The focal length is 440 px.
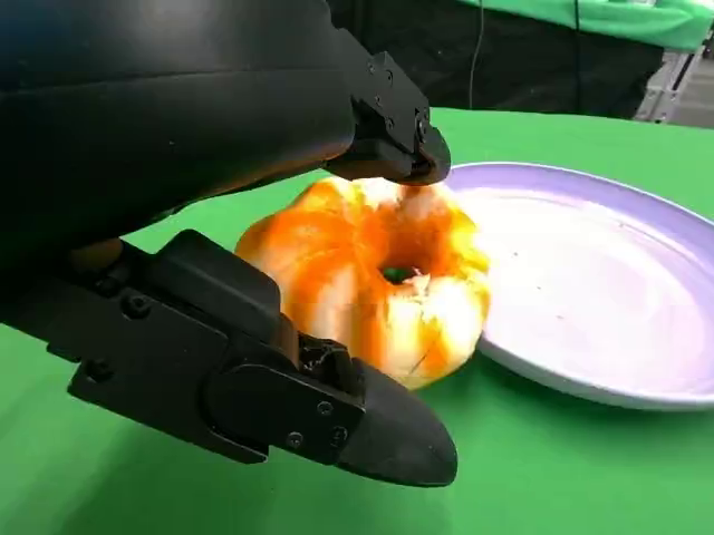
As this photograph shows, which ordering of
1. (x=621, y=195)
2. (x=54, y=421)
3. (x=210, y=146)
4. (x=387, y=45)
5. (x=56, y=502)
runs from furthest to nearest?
(x=387, y=45) > (x=621, y=195) > (x=54, y=421) > (x=56, y=502) > (x=210, y=146)

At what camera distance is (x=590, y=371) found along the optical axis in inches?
7.15

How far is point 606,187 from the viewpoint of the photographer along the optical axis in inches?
11.19

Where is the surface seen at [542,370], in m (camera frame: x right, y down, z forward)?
(0.064, 0.036, 0.155)

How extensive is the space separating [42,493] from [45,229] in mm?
115

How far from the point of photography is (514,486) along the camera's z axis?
0.142 meters

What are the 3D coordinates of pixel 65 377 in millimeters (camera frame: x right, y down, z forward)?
(-111, 40, 162)

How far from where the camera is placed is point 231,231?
9.84 inches

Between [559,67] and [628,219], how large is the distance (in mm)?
709

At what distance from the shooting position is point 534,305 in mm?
214

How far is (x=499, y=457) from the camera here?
0.150m

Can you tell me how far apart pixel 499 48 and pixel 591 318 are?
0.775 metres

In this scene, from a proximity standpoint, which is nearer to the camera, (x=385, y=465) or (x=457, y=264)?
(x=385, y=465)

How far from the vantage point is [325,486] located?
0.138 meters

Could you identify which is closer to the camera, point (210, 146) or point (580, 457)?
point (210, 146)

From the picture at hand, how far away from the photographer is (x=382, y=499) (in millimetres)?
136
